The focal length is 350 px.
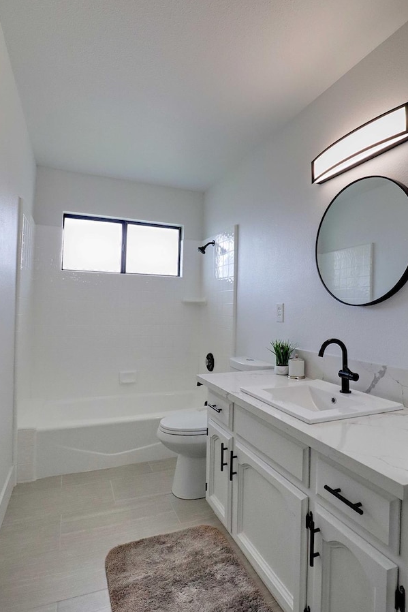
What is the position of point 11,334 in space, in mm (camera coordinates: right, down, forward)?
(-1213, 178, 2209)

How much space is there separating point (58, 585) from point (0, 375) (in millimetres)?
1037

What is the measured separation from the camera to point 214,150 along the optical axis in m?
2.75

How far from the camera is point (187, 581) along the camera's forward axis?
5.04ft

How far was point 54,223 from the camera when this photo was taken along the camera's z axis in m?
3.25

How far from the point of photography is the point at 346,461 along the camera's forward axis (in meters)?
0.96

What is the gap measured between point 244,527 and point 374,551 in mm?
859

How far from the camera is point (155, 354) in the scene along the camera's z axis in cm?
364

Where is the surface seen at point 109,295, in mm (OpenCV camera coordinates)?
(-941, -106, 3463)

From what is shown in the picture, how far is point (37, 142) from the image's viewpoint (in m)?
2.73

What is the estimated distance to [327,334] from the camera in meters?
1.91

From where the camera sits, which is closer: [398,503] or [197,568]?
[398,503]

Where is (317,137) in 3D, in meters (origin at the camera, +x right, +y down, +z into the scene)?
(0.67, -0.99, 2.01)

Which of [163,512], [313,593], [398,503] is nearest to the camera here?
[398,503]

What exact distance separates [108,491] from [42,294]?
1.82 m

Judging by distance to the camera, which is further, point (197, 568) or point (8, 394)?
point (8, 394)

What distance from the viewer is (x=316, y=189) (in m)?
2.01

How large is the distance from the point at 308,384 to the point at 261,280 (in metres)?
1.01

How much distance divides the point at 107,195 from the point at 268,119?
1.80 metres

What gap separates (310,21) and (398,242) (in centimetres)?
104

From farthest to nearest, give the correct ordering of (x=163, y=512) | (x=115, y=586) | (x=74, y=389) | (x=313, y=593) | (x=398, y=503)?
(x=74, y=389) → (x=163, y=512) → (x=115, y=586) → (x=313, y=593) → (x=398, y=503)

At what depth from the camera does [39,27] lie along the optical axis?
1.59m

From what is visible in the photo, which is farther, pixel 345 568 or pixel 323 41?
pixel 323 41
